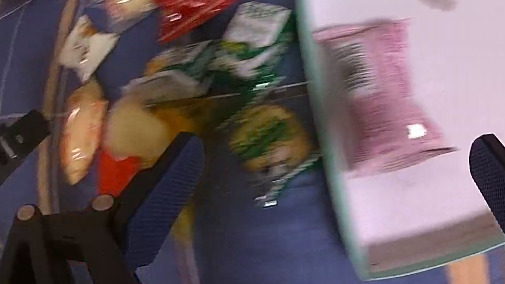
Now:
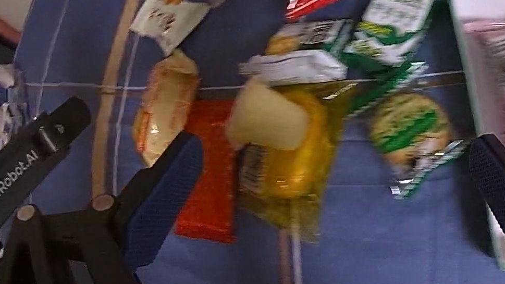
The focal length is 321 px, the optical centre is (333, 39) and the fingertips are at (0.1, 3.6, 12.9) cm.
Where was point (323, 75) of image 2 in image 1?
[183, 92]
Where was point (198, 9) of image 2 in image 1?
[109, 39]
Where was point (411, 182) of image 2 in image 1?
[273, 189]
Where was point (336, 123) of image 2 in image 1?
[205, 136]
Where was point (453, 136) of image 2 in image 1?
[307, 144]
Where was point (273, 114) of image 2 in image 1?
[137, 129]
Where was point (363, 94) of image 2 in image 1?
[224, 108]
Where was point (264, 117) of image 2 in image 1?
[132, 133]
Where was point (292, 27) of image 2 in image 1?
[167, 51]
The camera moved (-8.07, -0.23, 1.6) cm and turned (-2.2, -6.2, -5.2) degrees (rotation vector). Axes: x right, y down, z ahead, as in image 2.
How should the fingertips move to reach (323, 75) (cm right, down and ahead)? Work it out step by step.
Match in image 1: (183, 92)
Lens distortion: too large to triangulate
Depth ≈ 20.5 cm
Right of the camera = (x - centre x) * depth / focal length = (323 - 333) * 20.5 / 321 = -0.6 cm
Down from the camera = (y - centre y) * depth / focal length = (75 - 39) * 20.5 / 321 = 2.3 cm
From the fingertips = (right, down, depth) - fingertips = (-0.6, 2.3, 20.5) - (0.1, 3.6, 12.9) = (-0.7, -1.3, 7.6) cm
Is that point where the fingertips would close? no
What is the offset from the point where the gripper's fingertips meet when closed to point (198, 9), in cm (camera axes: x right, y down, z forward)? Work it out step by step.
Match in image 1: (109, 39)
Lens distortion: too large to triangulate
Depth ≈ 30.1 cm
Right of the camera ≈ -13.5 cm
Down from the camera ≈ -3.0 cm
From the fingertips = (right, down, depth) - fingertips = (-13.5, -3.0, 30.1) - (0.1, 3.6, 12.9) = (-13.6, -6.6, 17.2) cm
Is that point where the fingertips would close? no
